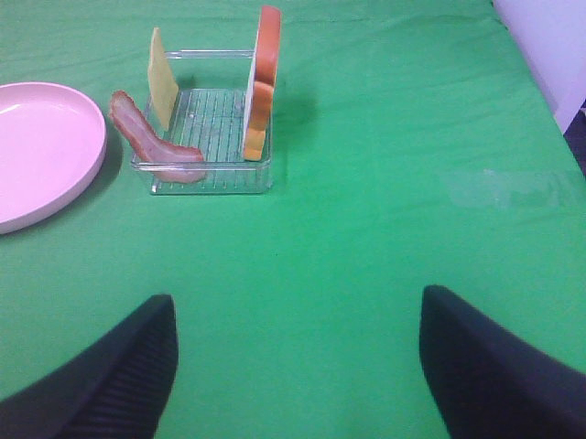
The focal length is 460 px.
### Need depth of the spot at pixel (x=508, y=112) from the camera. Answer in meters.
Its depth is about 0.548 meters.

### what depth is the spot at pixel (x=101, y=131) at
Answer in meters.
About 0.486 meters from the camera.

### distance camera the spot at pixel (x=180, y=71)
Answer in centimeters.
Roughly 59.6 centimeters from the viewpoint.

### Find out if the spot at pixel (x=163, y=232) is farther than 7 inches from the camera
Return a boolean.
true

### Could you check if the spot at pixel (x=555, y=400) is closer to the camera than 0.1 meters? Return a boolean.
true

